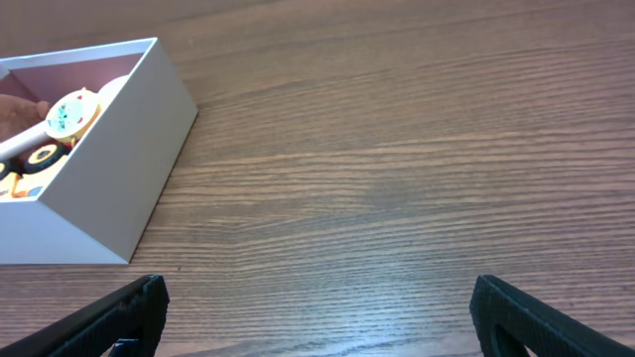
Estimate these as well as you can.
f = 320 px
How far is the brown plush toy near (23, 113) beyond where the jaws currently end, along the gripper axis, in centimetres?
23.2 centimetres.
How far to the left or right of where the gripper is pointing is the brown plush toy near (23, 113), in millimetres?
Left by 283 millimetres.
